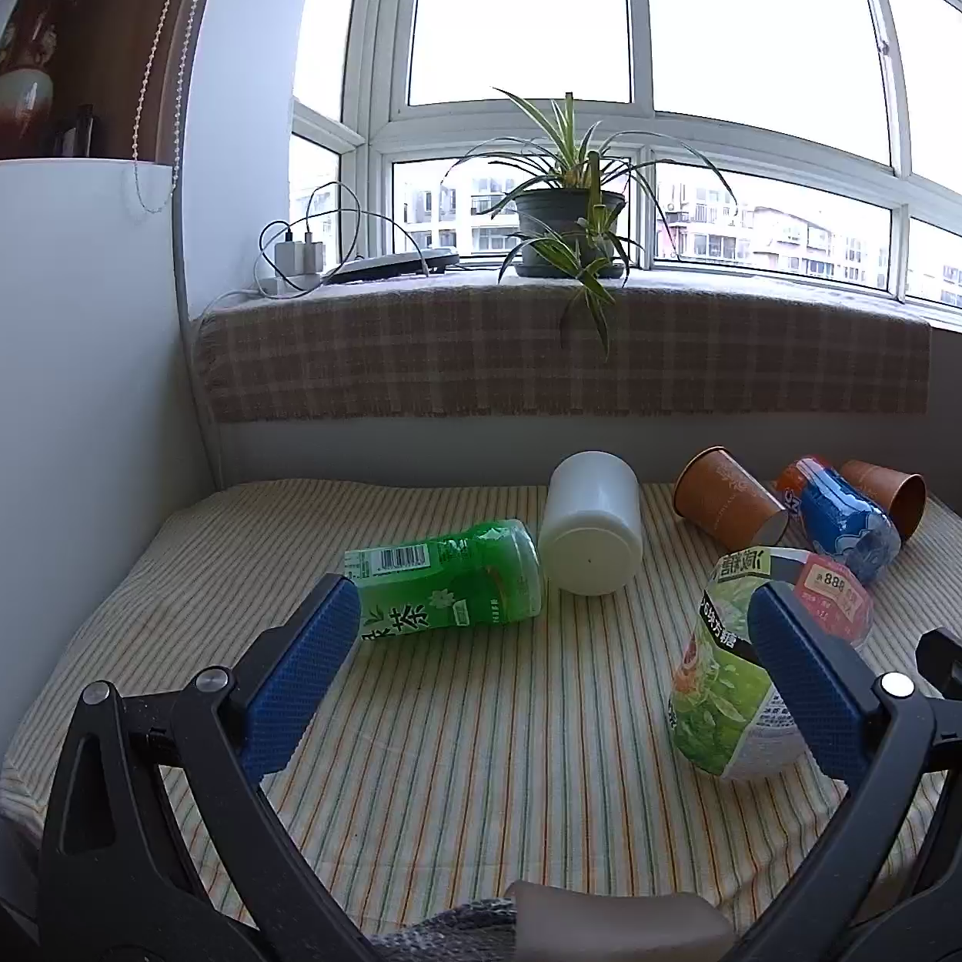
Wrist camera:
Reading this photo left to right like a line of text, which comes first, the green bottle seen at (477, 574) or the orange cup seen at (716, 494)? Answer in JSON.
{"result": "the green bottle"}

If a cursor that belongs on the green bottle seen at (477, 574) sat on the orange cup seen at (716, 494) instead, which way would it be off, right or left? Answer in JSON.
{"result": "right"}

